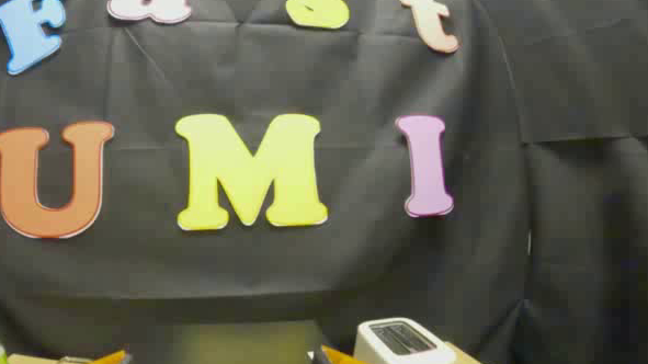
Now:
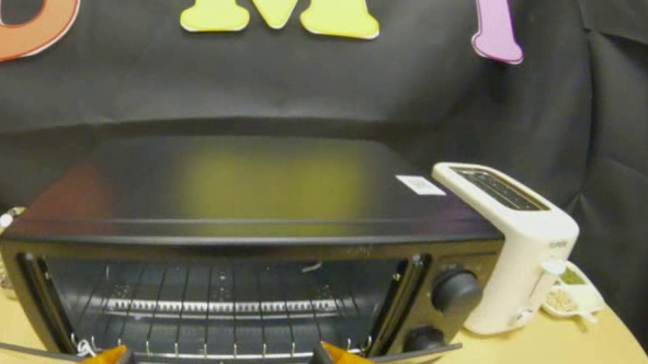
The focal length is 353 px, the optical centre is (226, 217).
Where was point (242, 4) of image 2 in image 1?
[223, 205]
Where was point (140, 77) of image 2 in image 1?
[150, 264]
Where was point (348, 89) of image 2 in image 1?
[302, 267]
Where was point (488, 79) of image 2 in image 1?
[424, 229]
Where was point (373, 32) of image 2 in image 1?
[322, 217]
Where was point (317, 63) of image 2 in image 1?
[279, 248]
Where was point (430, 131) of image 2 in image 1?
[371, 287]
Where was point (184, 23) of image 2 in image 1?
[180, 223]
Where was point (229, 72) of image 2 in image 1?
[214, 261]
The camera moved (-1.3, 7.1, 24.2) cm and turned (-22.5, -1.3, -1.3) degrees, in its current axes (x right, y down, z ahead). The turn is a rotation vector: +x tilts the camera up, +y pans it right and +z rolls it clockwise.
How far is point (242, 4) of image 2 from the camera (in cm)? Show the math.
Same point in image 1: (223, 205)
Lens distortion: too large to triangulate
Estimated depth ~ 47.9 cm
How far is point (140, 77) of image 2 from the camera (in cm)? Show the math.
Same point in image 1: (150, 264)
Lens distortion: too large to triangulate
Estimated depth ~ 51.2 cm
